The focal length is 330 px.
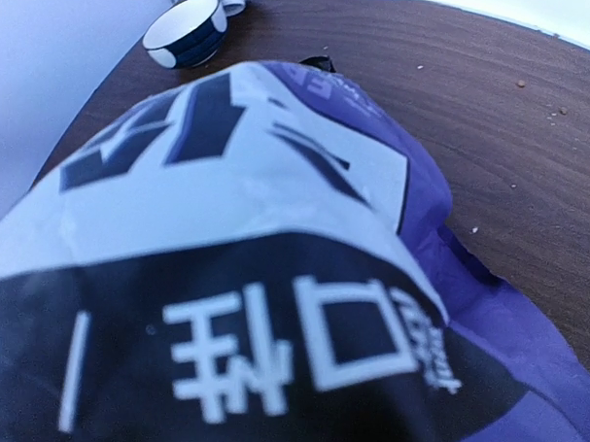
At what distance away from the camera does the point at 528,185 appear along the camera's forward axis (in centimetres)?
22.0

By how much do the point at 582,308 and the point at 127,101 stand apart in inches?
22.30

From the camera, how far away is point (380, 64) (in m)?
0.309

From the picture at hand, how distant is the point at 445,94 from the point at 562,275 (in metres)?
0.192

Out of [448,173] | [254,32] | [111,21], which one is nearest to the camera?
[448,173]

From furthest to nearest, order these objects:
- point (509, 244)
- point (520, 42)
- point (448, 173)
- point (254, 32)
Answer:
point (254, 32) > point (520, 42) > point (448, 173) > point (509, 244)

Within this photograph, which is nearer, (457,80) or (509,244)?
(509,244)

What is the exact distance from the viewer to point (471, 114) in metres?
0.259

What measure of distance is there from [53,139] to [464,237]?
2.013 ft

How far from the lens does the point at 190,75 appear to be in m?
0.391

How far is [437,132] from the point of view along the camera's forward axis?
26.1 centimetres

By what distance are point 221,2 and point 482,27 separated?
1.062 feet

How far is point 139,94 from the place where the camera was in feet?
1.350

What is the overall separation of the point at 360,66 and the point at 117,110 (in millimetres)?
342

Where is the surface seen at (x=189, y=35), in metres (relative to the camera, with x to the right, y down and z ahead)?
(-0.124, -0.214, 0.328)

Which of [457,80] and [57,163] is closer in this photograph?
[457,80]

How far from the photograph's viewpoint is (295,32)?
37.0cm

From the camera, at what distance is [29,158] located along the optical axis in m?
0.430

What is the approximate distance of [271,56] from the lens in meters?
0.359

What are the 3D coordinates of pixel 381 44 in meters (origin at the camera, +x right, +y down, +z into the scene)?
(0.095, -0.196, 0.322)

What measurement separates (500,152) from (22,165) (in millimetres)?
663

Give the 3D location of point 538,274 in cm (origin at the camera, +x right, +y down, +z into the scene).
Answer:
(17.8, 4.0, 19.4)
